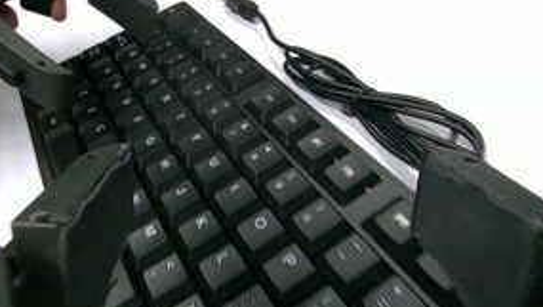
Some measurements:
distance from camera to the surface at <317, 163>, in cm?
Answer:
About 17.2 cm from the camera.
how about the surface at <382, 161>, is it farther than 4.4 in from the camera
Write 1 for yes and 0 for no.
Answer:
1
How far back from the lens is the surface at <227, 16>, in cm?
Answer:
I'd estimate 30.1 cm.
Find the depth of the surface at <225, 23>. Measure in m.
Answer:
The depth is 0.295 m.
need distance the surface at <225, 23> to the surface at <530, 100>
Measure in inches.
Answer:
Roughly 7.5 in.
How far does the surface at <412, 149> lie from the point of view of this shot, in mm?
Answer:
185 mm or so.
